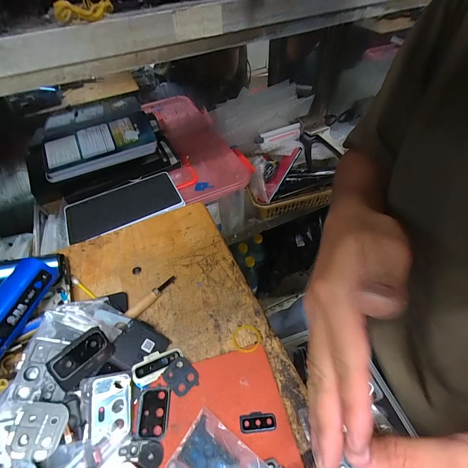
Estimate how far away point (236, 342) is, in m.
0.265
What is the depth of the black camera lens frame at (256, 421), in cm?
22.0
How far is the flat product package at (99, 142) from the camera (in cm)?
46.2
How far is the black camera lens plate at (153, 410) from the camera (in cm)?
22.8
